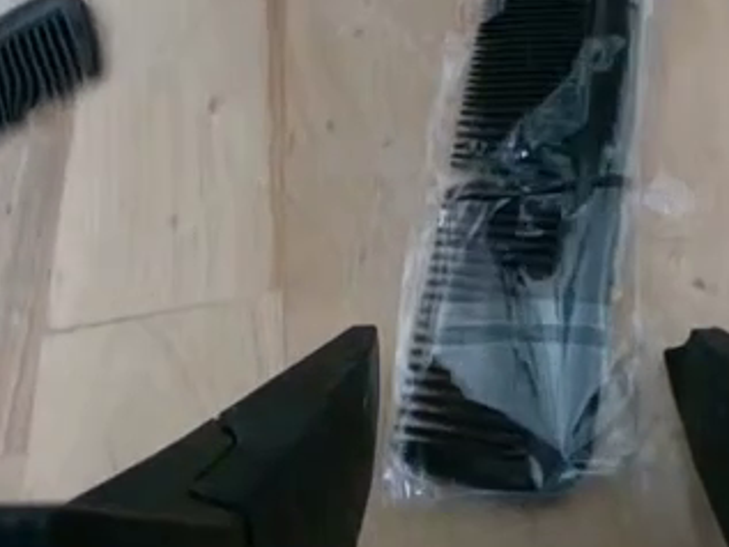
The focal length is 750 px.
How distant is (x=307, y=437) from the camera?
0.075 meters

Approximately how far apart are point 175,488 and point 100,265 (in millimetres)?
59

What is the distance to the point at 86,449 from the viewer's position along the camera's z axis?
4.27 inches

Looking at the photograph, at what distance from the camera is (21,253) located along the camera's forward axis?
120mm

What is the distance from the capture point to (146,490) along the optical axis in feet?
0.213

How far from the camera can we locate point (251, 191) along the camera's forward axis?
112 millimetres

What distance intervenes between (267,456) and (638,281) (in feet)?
0.167

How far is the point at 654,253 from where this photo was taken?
92mm

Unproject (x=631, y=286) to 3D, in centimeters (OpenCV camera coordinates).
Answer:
(3.4, 0.2, 9.2)

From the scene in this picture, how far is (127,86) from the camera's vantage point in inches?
4.89

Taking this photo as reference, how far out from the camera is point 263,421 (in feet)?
0.254

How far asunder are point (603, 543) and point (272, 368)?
1.87 inches

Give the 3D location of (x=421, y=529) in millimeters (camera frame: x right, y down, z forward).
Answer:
(7, 31, 93)

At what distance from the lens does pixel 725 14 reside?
0.099m

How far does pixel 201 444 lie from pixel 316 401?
14 millimetres

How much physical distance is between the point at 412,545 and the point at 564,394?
0.086ft

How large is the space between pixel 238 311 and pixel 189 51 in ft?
0.148

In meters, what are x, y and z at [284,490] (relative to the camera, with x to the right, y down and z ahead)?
(-0.007, 0.019, 0.069)
